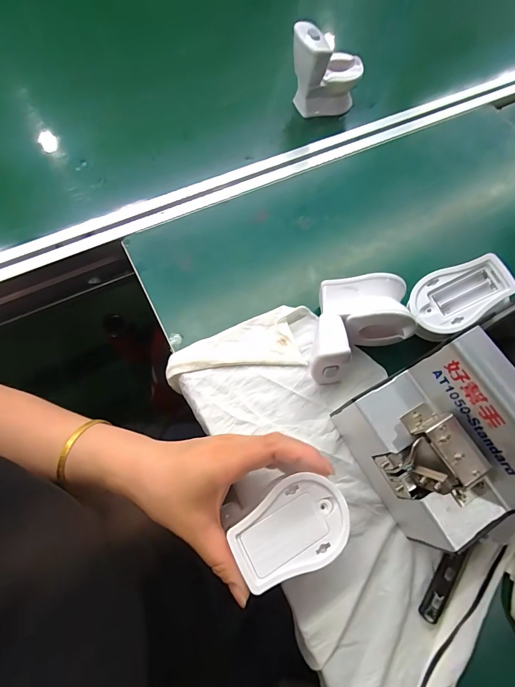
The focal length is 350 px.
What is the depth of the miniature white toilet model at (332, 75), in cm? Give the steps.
Opposite edges: (308, 21), (308, 118)
Real size: about 13.7 cm
Size in pixels = 118 - 21 = 97 px
Distance = focal length * real size / size in pixels = 350 * 13.7 / 97 = 49.4 cm
